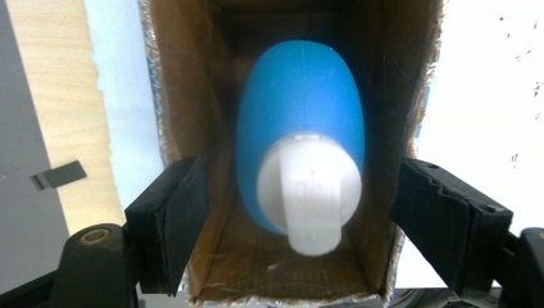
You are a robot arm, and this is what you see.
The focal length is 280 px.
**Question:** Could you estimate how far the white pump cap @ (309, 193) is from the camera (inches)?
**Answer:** 3.1 in.

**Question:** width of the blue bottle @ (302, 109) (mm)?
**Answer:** Just about 51 mm.

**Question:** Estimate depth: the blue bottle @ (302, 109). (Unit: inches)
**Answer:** The camera is 3.9 in from the blue bottle @ (302, 109).

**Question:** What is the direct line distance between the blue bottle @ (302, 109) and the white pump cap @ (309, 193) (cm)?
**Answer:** Close to 3.5 cm.

